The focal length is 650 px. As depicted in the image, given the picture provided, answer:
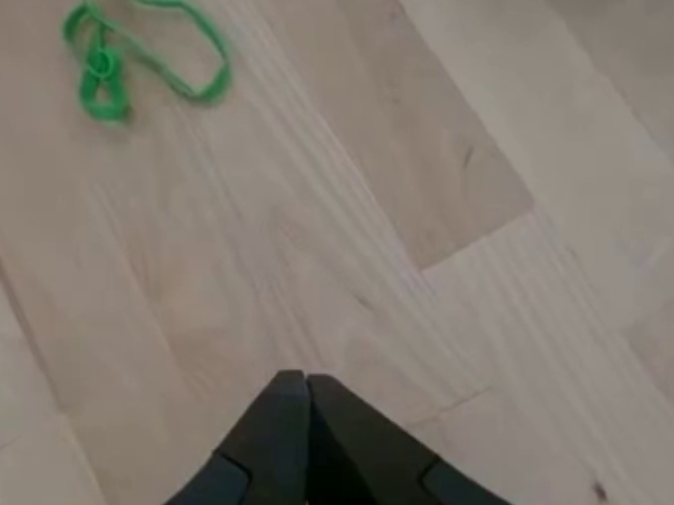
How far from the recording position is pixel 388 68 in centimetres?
25.6

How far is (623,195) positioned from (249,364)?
0.475ft

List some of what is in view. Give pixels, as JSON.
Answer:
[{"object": "green band", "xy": [144, 34]}]

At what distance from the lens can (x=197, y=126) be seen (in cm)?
25.2

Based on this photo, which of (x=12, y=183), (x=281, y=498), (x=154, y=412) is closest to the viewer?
(x=281, y=498)

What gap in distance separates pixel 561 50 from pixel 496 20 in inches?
1.05

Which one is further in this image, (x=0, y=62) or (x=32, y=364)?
(x=0, y=62)

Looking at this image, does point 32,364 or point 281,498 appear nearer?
point 281,498

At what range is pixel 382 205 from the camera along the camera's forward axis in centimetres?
24.3

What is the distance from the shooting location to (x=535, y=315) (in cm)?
23.3

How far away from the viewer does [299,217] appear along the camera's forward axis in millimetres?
243

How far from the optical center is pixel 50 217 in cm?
24.5

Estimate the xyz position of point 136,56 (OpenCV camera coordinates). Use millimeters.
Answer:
(-83, -80, 260)

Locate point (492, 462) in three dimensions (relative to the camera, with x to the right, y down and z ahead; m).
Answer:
(0.051, 0.071, 0.222)

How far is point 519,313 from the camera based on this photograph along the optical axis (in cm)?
23.3

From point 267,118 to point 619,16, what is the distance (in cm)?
13.5

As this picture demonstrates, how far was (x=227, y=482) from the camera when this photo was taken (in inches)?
2.56

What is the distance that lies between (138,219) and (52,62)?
0.265 feet
